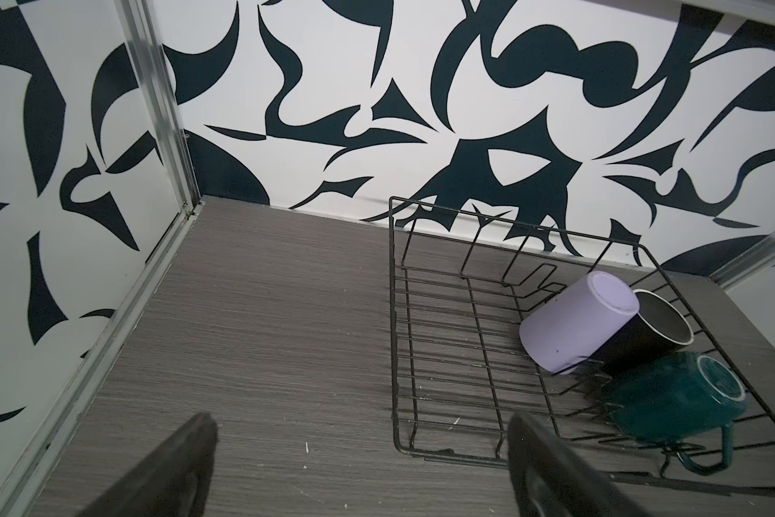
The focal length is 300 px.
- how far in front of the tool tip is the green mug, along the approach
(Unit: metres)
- 0.170 m
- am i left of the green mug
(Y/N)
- Y
